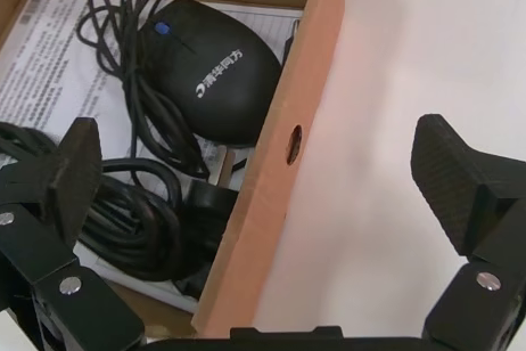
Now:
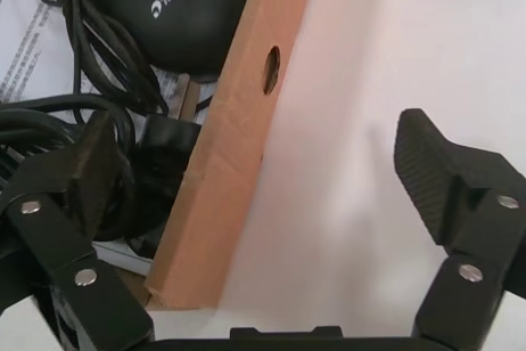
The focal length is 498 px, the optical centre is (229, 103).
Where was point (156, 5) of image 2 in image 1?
[200, 87]
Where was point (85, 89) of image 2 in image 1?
[140, 154]
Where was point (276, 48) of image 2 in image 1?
[298, 126]
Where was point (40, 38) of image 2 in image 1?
[99, 100]
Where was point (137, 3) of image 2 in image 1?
[184, 84]
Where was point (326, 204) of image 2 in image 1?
[339, 257]
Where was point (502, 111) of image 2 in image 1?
hidden
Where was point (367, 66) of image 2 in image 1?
[376, 138]
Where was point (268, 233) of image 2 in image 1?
[290, 279]
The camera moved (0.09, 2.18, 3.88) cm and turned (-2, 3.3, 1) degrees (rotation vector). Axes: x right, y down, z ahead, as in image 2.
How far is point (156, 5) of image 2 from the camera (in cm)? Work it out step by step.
In image 1: (200, 87)
Lens distortion: small
Corrected for the turn = (200, 87) rotated by (2, -3.3, -1) degrees = (171, 70)
Disparity in y = 70 - 5 = 65 px
Pixels from centre = 70 - 103 = -33 px
Depth = (focal length * move down - pixels from centre * move ahead) / disparity = (498 * 2.18 - (-33) * 3.88) / 65 = (1085.64 - (-128.04)) / 65 = 1213.68 / 65 = 18.7 cm
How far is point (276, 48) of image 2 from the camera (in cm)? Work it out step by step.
In image 1: (298, 126)
Lens distortion: small
Corrected for the turn = (298, 126) rotated by (2, -3.3, -1) degrees = (269, 108)
Disparity in y = 108 - 48 = 60 px
Pixels from centre = 108 - 103 = 5 px
Depth = (focal length * move down - pixels from centre * move ahead) / disparity = (498 * 2.18 - 5 * 3.88) / 60 = (1085.64 - 19.4) / 60 = 1066.24 / 60 = 17.8 cm
